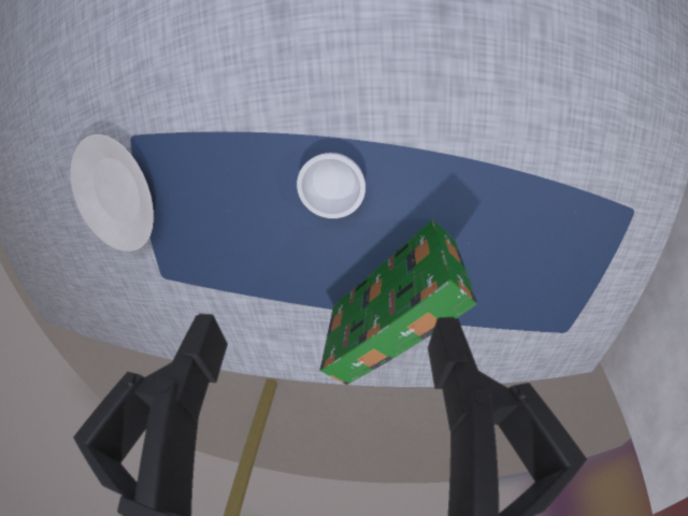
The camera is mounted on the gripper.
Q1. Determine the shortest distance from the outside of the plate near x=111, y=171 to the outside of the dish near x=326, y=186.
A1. Around 17.6 centimetres

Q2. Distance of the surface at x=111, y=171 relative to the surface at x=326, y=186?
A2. Around 27.9 centimetres

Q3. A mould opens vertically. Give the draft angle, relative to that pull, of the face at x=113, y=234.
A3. Around 63°

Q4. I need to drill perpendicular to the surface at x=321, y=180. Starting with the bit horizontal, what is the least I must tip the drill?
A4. Around 90°

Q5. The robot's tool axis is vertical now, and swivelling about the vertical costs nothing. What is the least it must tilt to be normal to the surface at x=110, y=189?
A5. Around 0°

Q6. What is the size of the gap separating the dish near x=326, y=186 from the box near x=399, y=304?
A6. Around 6.7 centimetres

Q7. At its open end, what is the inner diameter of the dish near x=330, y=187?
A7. Around 5.3 centimetres

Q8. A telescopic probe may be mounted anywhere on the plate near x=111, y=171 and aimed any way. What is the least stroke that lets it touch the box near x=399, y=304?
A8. Around 24.2 centimetres

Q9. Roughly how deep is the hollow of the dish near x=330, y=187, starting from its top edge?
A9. Around 1.7 centimetres

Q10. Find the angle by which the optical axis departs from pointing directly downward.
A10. Around 35°

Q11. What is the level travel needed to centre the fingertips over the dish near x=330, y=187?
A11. Around 2.8 centimetres

